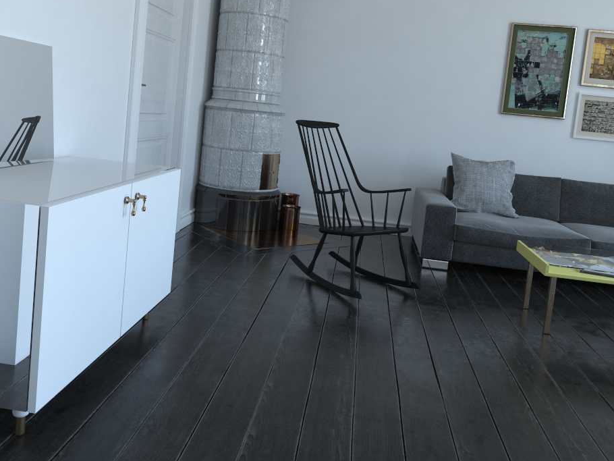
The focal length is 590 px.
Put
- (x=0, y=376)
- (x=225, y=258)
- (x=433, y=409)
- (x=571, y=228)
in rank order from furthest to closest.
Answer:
(x=571, y=228), (x=225, y=258), (x=433, y=409), (x=0, y=376)

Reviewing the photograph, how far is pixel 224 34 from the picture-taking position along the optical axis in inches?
191

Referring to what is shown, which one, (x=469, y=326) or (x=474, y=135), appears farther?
(x=474, y=135)

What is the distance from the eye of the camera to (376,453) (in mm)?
2021

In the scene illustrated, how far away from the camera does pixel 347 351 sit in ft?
9.17

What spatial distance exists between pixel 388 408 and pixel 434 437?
0.22 metres

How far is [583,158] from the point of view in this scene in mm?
5299

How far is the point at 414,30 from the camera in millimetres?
5228

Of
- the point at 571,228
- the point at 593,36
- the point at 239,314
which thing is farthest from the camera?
the point at 593,36

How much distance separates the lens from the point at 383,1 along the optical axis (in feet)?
17.1

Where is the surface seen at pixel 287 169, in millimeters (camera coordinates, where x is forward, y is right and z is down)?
(5588, -188, -574)

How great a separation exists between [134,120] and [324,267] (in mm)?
1621

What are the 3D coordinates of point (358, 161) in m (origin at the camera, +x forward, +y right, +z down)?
(5.50, 0.48, -0.64)

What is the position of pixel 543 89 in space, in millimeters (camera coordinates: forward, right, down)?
(5215, 2114, -1256)

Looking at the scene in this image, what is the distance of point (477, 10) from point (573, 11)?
0.83 meters

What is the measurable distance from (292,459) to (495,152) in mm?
4102

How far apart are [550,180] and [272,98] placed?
2447 mm

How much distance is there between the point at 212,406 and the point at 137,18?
7.54 ft

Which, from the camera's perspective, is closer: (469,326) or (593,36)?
(469,326)

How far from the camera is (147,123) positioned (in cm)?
398

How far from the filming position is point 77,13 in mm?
2728

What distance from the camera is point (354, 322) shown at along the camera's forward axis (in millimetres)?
3187

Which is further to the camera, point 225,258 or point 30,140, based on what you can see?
point 225,258
